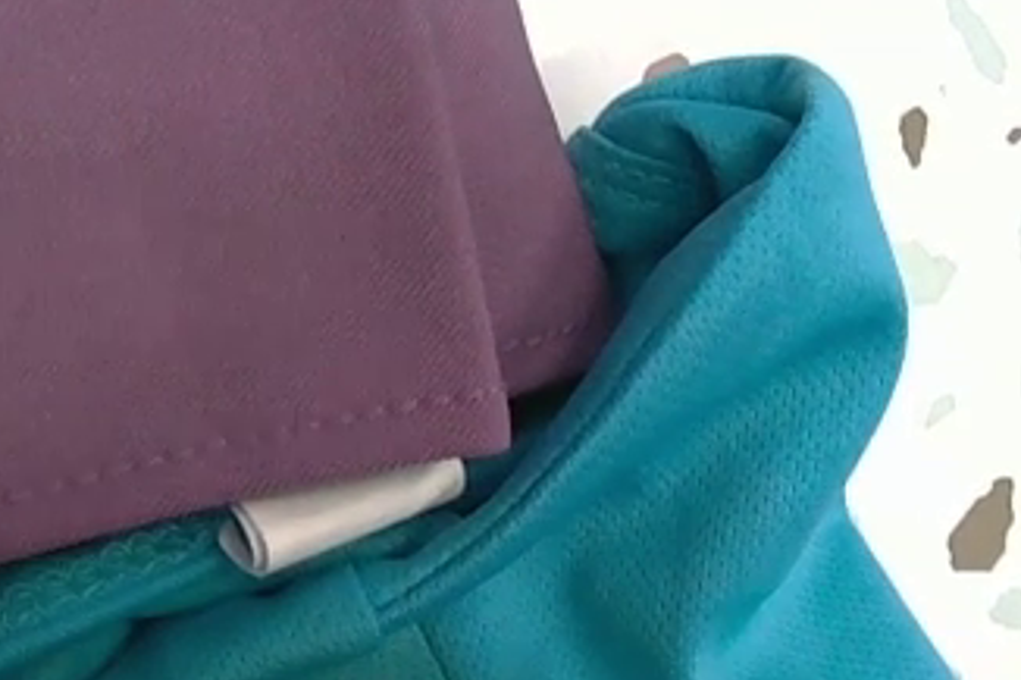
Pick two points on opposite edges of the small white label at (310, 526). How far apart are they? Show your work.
Real span ~ 2.5 cm
Endpoints: (224, 545), (457, 496)
Apparent span = sqrt((457 - 224)**2 + (545 - 496)**2) = 238 px
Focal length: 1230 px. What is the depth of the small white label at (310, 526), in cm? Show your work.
Distance = focal length * real span / apparent span = 1230 * 2.5 / 238 = 12.9 cm
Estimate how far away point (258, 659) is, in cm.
13.1
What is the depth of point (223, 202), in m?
0.11
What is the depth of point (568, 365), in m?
0.14
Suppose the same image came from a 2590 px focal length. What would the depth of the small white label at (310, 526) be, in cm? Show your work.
Distance = focal length * real span / apparent span = 2590 * 2.5 / 238 = 27.2 cm
